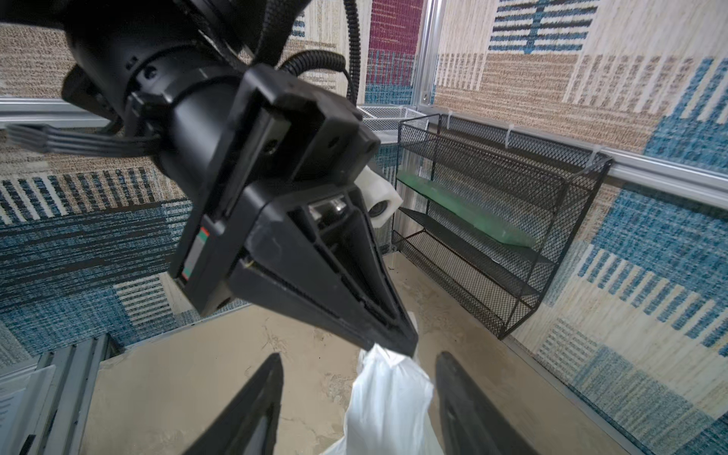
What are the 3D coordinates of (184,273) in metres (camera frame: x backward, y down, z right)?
(-0.106, 0.019, -0.073)

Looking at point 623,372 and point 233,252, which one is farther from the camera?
point 623,372

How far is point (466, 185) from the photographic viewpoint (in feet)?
1.983

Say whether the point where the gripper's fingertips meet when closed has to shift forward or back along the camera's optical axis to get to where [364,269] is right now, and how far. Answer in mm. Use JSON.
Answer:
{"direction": "forward", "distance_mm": 30}

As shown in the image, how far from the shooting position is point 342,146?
110 mm

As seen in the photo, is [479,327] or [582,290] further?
[479,327]

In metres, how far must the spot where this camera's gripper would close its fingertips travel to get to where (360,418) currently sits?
0.017

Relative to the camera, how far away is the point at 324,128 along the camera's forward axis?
3.57 inches

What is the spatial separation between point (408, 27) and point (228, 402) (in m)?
0.769

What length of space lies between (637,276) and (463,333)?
30.4 cm

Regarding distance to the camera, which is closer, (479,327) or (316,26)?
(316,26)

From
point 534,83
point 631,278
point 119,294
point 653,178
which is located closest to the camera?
point 653,178

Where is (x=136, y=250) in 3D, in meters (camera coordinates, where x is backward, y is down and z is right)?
(-0.479, 0.043, -0.419)

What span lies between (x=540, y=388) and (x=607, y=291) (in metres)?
0.203

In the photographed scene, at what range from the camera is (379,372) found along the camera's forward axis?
9.8cm

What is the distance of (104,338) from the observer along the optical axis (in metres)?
0.506

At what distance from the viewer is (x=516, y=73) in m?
0.461

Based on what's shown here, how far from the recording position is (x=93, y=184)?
15.94 inches

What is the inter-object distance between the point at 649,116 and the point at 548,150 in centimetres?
11.2

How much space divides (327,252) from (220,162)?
0.146ft

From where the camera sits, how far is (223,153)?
8.1 cm

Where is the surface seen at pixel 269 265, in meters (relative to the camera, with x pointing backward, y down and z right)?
(-0.089, 0.013, -0.031)

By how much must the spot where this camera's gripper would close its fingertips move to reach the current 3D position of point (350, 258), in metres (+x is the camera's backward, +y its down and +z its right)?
(-0.034, -0.035, -0.006)

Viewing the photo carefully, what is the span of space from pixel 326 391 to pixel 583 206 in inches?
19.96

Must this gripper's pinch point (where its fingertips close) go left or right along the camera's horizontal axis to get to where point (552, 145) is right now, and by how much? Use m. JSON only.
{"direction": "right", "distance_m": 0.309}

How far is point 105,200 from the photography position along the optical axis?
0.422 metres

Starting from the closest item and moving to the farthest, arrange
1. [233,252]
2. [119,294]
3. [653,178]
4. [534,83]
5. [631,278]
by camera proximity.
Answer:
[233,252] < [653,178] < [631,278] < [534,83] < [119,294]
